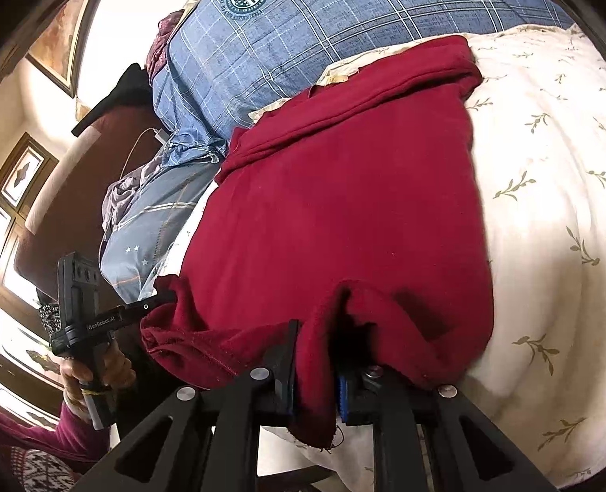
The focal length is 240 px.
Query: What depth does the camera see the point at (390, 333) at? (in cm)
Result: approximately 7.8 centimetres
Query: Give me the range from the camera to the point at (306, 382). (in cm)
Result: approximately 7.1 centimetres
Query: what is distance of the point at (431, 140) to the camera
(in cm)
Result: approximately 12.2 centimetres
